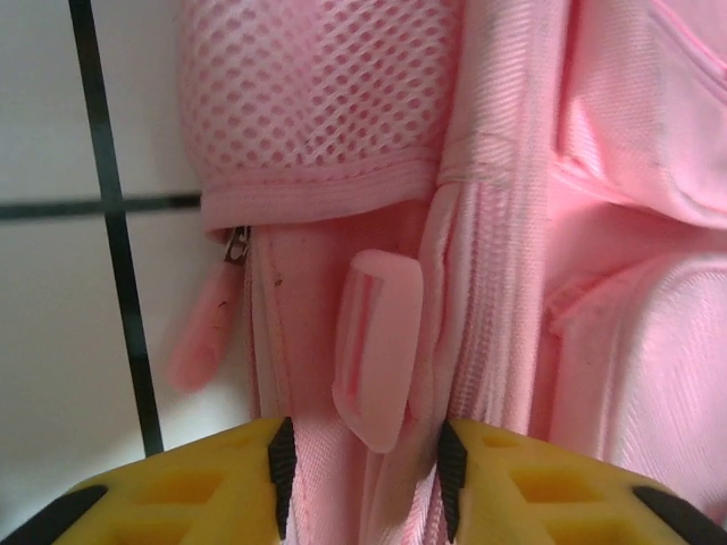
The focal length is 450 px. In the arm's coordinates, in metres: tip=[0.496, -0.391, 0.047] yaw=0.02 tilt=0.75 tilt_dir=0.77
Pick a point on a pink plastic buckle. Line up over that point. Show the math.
Pink plastic buckle: at (379, 318)
Where the gripper would land: (368, 438)
Gap right in the picture ~ -0.002 m
Gap up in the picture ~ 0.025 m
Picture right, in the arm's axes = (cos(yaw), sin(yaw)) = (cos(0.02), sin(0.02)) = (1.000, 0.020)
Picture up, in the arm's axes = (-sin(yaw), cos(yaw)) = (-0.020, 1.000)
Move = gap right * picture right + gap up * picture up = -0.002 * (1.000, 0.020) + 0.025 * (-0.020, 1.000) = (-0.003, 0.025) m
Goal = tip + move = (0.496, -0.391) + (-0.003, 0.025) = (0.493, -0.366) m
Distance to move = sqrt((-0.003)**2 + 0.025**2) = 0.025 m
Already lined up (within 0.02 m)? 0.025 >= 0.02, so no
